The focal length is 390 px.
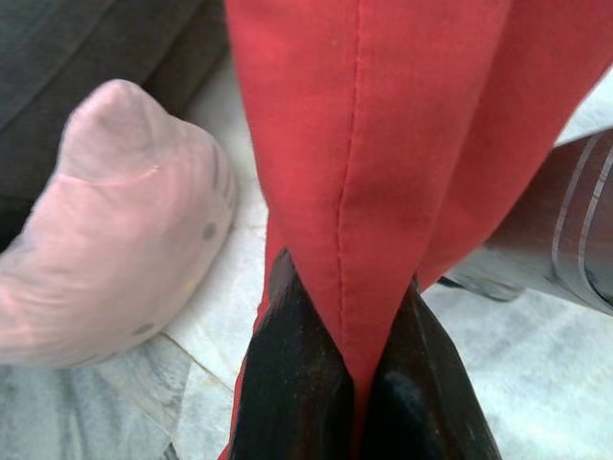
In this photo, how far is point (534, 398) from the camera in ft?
1.871

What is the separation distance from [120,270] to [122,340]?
0.150 m

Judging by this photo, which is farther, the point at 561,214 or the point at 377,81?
the point at 561,214

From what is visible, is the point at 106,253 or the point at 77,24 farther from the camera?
the point at 106,253

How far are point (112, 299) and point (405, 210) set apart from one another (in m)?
0.529

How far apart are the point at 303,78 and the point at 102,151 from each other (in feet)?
1.449

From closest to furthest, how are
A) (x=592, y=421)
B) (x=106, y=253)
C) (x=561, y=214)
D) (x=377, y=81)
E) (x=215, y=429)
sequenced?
(x=377, y=81) < (x=561, y=214) < (x=106, y=253) < (x=592, y=421) < (x=215, y=429)

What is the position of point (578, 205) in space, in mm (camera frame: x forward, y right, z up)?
(152, 106, 8)

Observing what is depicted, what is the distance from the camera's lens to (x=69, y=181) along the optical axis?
16.93 inches

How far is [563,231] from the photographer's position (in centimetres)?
16.1

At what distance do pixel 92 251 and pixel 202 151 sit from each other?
0.190 metres

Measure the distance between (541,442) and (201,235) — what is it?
0.581m

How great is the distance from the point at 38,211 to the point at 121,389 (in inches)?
17.88

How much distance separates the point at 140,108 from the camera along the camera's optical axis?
1.472ft

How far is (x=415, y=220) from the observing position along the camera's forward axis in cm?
6.0

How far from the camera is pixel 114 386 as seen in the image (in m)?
0.749

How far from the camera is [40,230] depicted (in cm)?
44.0

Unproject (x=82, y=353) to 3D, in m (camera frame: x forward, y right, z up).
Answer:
(0.538, -0.316, -0.175)

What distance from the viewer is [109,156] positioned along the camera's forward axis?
0.435 m

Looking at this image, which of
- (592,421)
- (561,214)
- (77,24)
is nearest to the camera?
(561,214)

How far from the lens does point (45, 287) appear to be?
0.452 m

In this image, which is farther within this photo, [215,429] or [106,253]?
[215,429]

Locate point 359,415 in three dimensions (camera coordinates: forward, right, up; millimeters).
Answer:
(59, 8, -29)
